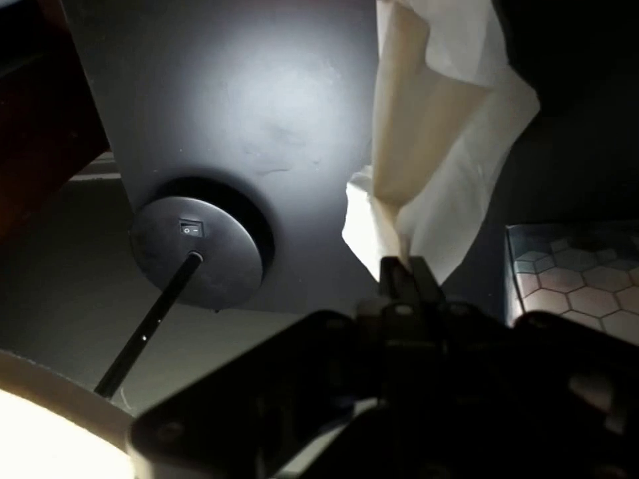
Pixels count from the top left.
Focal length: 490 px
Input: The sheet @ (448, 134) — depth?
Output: Approximately 17.5cm.
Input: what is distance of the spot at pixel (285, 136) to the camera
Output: Approximately 36.5cm.
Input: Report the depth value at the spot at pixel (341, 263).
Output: Approximately 42.1cm.
